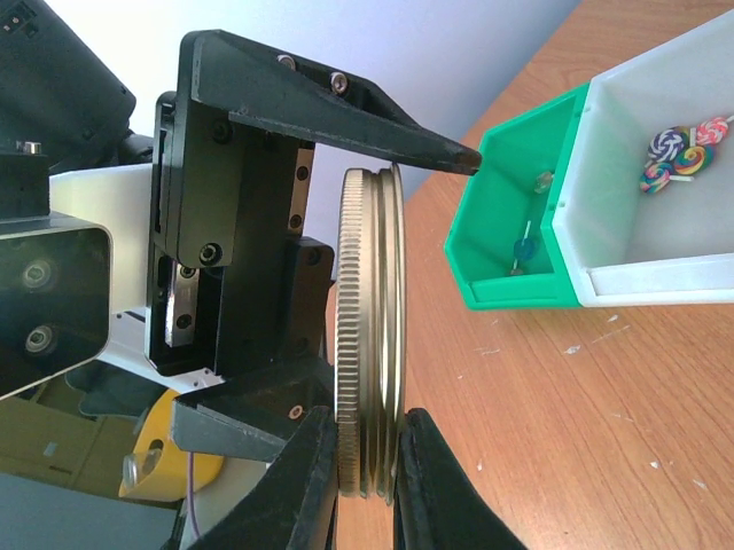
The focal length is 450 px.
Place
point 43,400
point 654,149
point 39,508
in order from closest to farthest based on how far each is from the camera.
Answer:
point 654,149, point 39,508, point 43,400

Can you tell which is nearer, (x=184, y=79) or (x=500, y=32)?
(x=184, y=79)

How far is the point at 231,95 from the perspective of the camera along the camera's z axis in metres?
0.12

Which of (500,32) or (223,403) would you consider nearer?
(223,403)

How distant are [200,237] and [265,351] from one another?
0.06 m

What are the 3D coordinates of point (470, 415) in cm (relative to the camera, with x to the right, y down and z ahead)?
(9.4, 12.8, 40.8)

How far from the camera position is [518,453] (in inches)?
13.71

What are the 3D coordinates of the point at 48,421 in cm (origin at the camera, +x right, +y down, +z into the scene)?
(-189.1, 87.2, 263.5)

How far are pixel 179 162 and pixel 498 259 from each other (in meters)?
0.36

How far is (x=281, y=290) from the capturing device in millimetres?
182

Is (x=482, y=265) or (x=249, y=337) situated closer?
(x=249, y=337)

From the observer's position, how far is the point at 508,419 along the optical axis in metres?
0.37

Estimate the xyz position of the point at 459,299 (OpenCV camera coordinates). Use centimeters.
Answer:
(10.2, 2.8, 50.2)

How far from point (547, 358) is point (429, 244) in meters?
0.28

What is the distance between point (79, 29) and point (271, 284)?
0.64m

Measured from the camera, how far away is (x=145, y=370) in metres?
0.50

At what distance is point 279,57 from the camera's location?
0.13 meters

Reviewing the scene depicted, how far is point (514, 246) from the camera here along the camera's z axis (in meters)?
0.45

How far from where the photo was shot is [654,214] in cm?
34.6

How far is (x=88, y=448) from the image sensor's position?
2.67m

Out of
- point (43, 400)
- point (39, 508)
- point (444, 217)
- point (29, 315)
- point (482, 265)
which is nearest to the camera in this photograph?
point (29, 315)

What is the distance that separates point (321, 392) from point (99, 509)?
2.78 metres

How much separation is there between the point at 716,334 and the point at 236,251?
289mm
